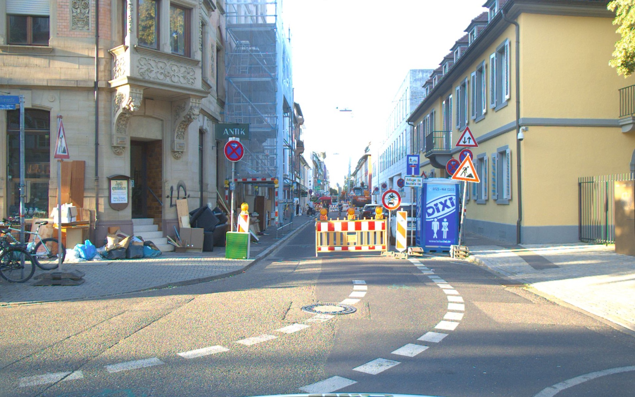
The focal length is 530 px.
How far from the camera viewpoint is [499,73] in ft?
69.4

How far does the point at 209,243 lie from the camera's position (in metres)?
16.6

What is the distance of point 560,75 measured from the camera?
18514 millimetres

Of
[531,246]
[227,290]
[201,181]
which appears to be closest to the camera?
[227,290]

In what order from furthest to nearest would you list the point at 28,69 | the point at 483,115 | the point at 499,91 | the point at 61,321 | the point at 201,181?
the point at 483,115, the point at 499,91, the point at 201,181, the point at 28,69, the point at 61,321

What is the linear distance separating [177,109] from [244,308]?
398 inches

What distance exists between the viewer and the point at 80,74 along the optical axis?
14801mm

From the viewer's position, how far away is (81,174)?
14.7 m

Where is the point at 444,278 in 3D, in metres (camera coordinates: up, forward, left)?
(-1.65, 11.07, -2.53)

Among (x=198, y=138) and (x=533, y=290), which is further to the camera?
(x=198, y=138)

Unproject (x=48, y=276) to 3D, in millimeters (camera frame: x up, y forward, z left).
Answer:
(-1394, 9674, 4967)

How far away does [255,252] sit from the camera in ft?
54.1

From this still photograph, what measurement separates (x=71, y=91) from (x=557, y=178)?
1562cm

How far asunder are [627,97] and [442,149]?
1440 centimetres

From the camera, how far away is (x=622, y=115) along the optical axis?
61.8ft

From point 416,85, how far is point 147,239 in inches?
1376

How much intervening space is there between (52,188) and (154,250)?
10.8ft

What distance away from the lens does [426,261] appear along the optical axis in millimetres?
14266

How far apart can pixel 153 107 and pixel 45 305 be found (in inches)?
349

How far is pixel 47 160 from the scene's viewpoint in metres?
16.3

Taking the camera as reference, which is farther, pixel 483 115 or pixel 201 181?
pixel 483 115

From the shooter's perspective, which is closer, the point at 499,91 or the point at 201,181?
the point at 201,181

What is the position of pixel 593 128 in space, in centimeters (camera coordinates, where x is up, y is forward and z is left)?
(221, 1864, -944)
